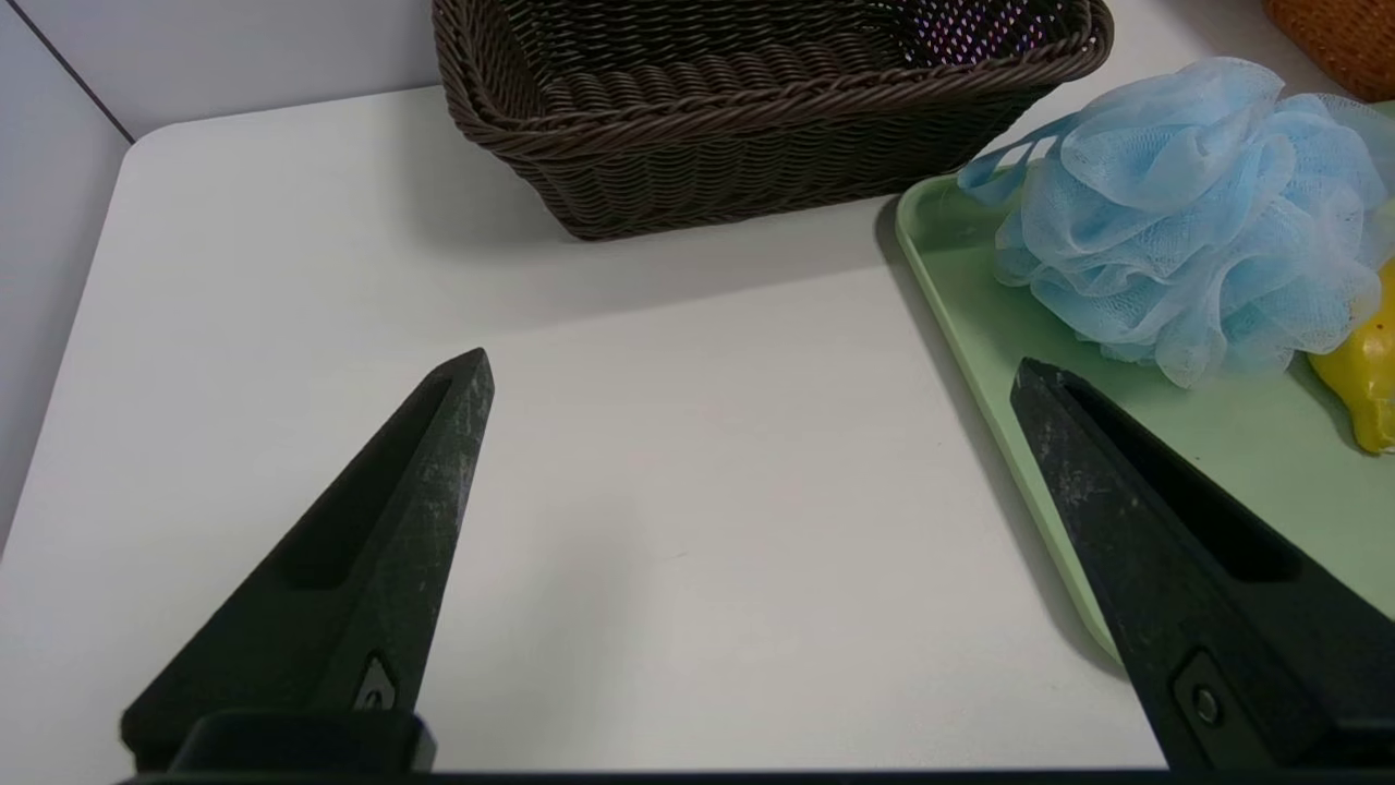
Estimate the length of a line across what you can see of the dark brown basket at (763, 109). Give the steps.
Actual size ≈ 26.1 cm
Edge pixels: (453, 120), (1015, 120)
Size in pixels = 1015 - 453 = 562 px
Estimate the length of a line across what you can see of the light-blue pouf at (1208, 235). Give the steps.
Actual size ≈ 12.7 cm
Edge pixels: (1147, 78), (1261, 371)
Size in pixels = √((1261 - 1147)² + (371 - 78)²) = 314 px
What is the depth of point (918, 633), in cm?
27.1
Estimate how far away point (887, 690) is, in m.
0.261
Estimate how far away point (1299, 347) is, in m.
0.268
